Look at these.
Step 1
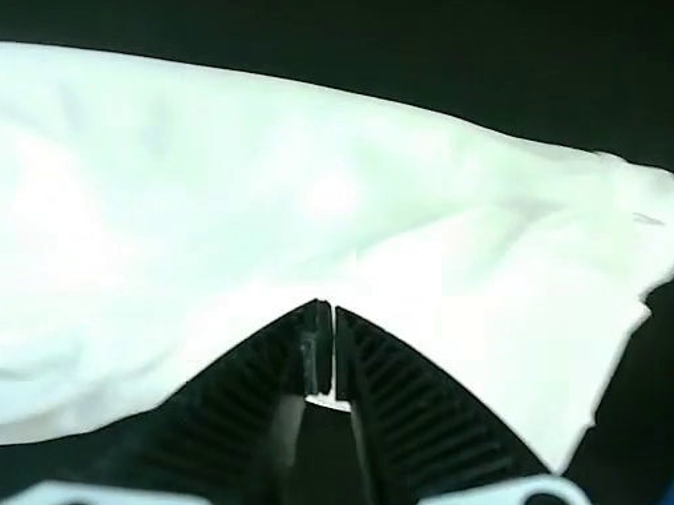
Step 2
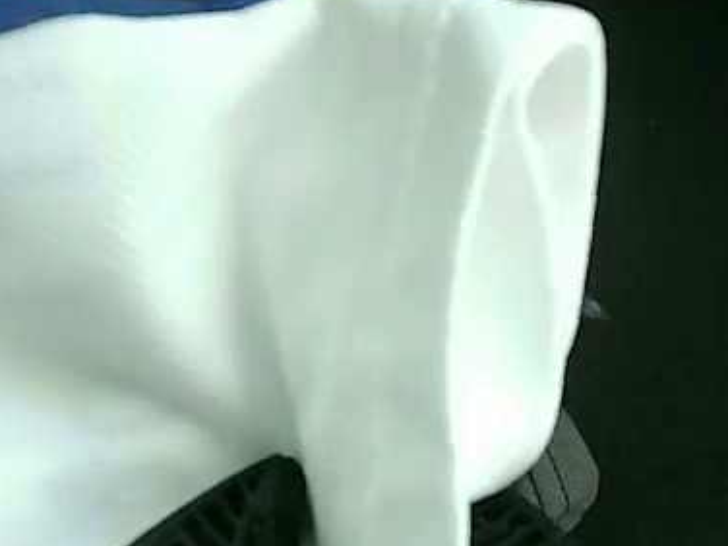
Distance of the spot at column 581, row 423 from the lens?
23.6 cm
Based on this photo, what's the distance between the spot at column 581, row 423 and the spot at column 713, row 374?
4.3 cm
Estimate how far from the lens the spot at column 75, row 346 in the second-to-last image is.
21.9 cm
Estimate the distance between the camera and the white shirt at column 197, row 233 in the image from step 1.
21.6 cm
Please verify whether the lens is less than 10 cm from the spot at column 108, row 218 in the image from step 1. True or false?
False
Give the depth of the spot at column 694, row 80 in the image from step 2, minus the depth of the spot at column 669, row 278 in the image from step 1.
3.8 cm
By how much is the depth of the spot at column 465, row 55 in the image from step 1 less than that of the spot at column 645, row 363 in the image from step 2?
3.6 cm
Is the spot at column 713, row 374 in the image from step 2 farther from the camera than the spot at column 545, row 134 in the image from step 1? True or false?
True
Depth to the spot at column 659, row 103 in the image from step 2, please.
26.1 cm
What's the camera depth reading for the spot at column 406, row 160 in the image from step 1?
21.2 cm
